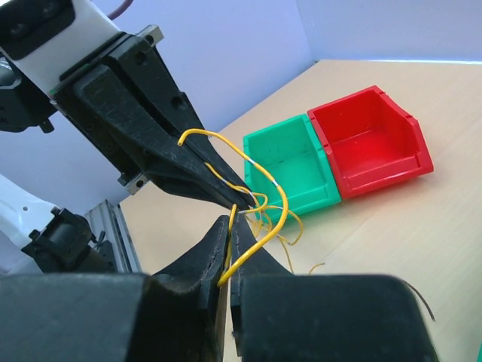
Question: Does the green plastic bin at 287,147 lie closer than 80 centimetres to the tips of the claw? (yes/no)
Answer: yes

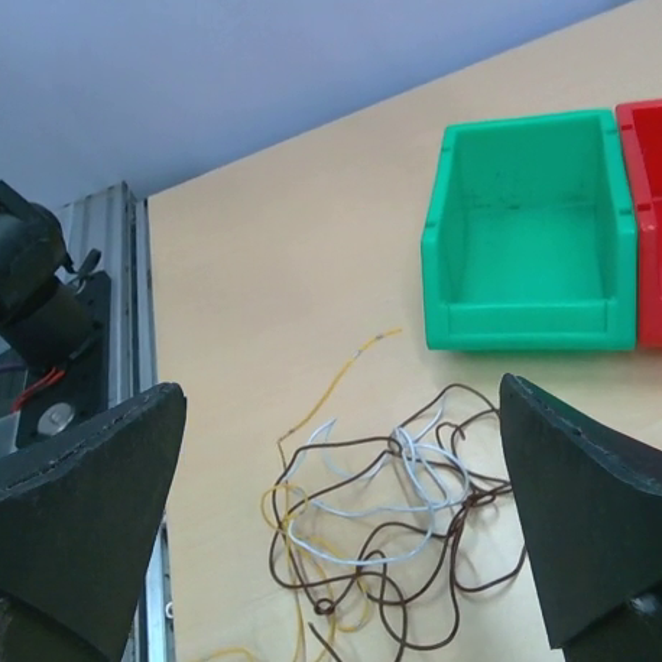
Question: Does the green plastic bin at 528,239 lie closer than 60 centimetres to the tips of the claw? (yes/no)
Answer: yes

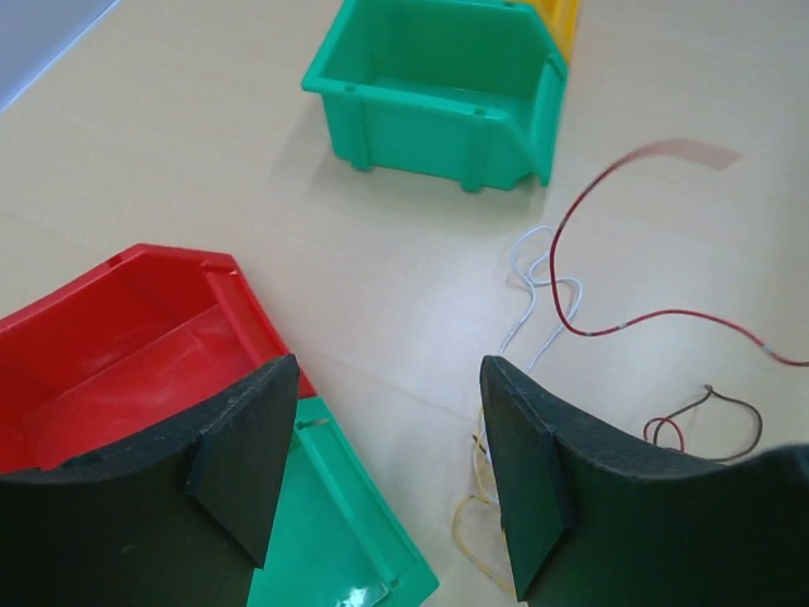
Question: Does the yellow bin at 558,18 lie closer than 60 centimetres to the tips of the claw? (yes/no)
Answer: yes

